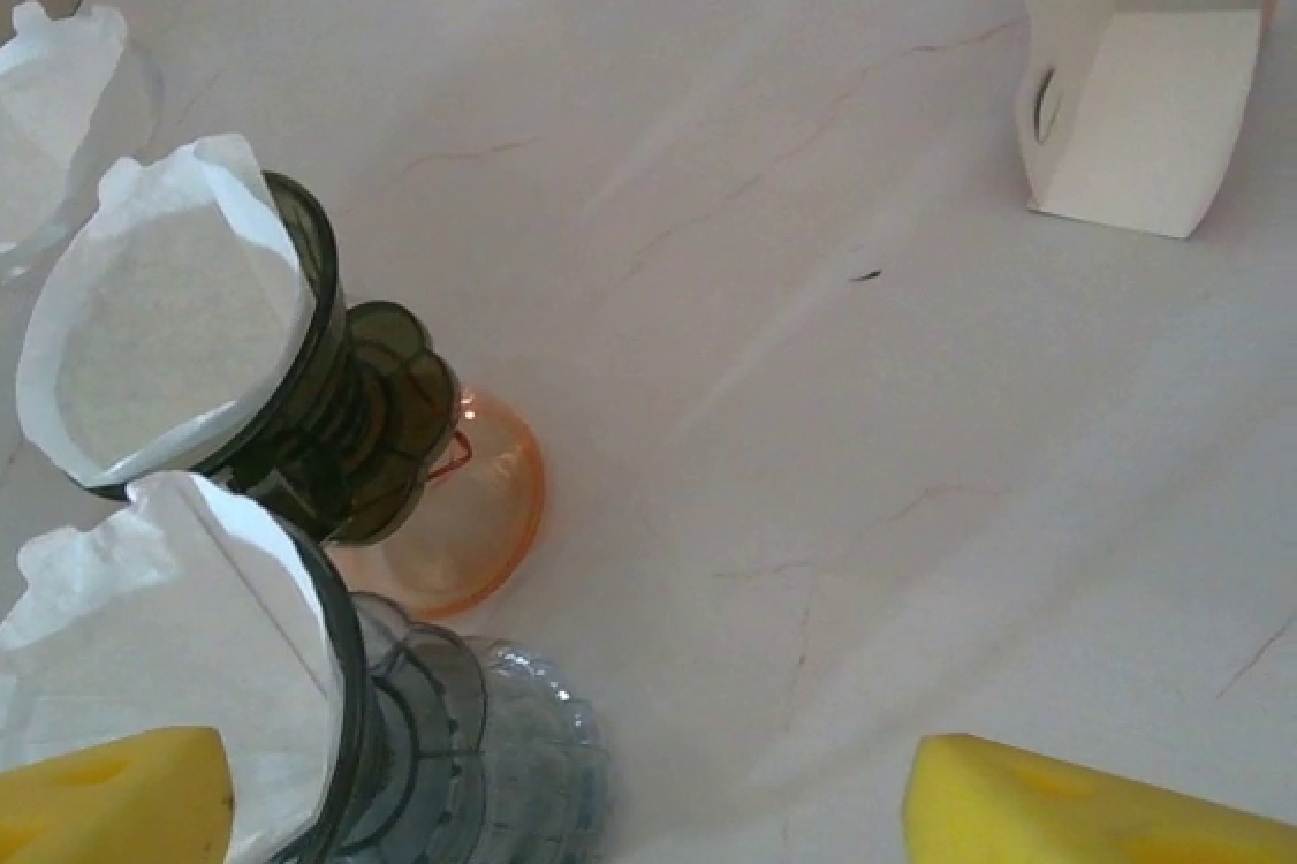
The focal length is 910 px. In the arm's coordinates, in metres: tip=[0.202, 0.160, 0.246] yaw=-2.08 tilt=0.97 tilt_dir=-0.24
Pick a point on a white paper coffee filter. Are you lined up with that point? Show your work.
White paper coffee filter: at (169, 326)
Spot straight below the gripper: (825, 852)
Error right in the image: about -0.173 m
Error up in the image: about 0.151 m
Image right, in the arm's axes = (cos(yaw), sin(yaw)) = (cos(-2.08), sin(-2.08)) = (-0.487, -0.873)
Image up, in the arm's axes = (-sin(yaw), cos(yaw)) = (0.873, -0.487)
Move = error right * image right + error up * image up = -0.173 * (-0.487, -0.873) + 0.151 * (0.873, -0.487) = (0.216, 0.077) m
Goal = tip + move = (0.202, 0.160) + (0.216, 0.077) = (0.418, 0.237) m
Distance to move = sqrt(0.216^2 + 0.077^2) = 0.229 m
Lined up (within 0.02 m)? 0.229 >= 0.02, so no
